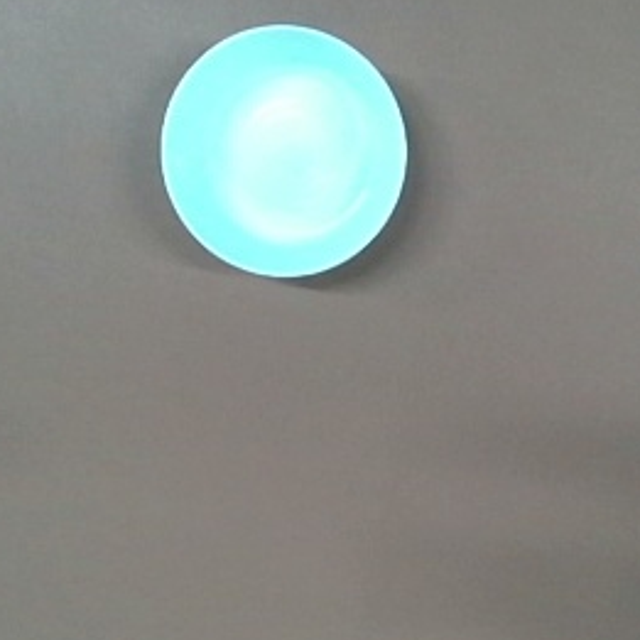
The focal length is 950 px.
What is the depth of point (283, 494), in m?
0.535
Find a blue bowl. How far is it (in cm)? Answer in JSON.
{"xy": [280, 148], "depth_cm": 49.6}
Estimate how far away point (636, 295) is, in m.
0.509
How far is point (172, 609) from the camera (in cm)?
54.9
